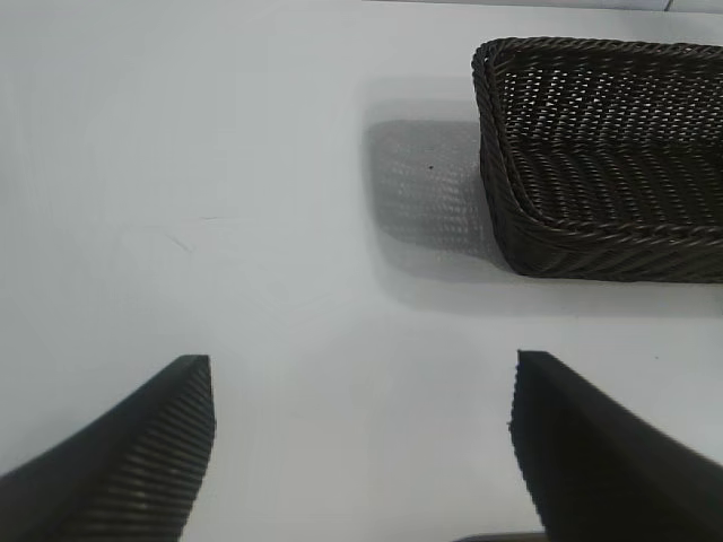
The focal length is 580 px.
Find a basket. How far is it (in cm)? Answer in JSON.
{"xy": [601, 155], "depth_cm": 51.0}
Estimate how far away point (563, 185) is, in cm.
48.4
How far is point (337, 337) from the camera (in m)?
0.397
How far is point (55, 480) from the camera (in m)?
0.072
